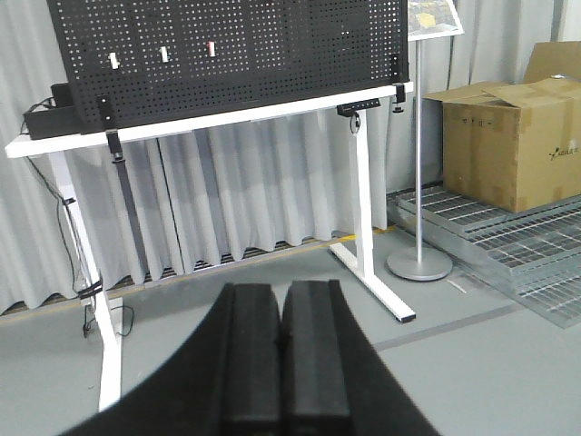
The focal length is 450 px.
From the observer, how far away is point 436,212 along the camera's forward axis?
2.029 meters

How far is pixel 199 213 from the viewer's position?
6.695 ft

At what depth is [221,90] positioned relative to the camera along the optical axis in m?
1.253

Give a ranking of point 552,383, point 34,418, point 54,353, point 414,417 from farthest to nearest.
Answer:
point 54,353, point 34,418, point 552,383, point 414,417

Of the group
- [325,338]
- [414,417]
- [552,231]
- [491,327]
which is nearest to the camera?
[414,417]

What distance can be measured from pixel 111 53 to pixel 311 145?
113.1 cm

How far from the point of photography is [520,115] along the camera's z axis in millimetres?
1758

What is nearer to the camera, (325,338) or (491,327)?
(325,338)

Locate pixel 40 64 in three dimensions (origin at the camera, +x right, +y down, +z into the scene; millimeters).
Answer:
(-911, -513, 1714)

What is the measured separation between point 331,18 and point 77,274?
154.0 cm

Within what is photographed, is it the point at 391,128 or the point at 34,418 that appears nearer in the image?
the point at 34,418

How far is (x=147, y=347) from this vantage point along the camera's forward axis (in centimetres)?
165.7

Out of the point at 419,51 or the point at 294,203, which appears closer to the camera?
the point at 419,51

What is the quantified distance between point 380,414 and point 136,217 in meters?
2.005

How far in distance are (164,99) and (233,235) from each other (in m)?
1.010

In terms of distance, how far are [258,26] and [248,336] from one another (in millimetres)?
1248

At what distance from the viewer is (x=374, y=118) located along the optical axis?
7.133 ft

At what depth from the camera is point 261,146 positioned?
205.3 centimetres

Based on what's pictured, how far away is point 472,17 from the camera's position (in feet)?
7.502

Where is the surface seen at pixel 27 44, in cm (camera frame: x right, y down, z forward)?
(-94.2, -57.9, 168.3)

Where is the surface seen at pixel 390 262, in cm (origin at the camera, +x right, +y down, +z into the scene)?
(48.9, 28.3, 198.5)

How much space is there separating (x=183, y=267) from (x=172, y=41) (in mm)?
1169

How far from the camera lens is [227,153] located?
6.582 feet
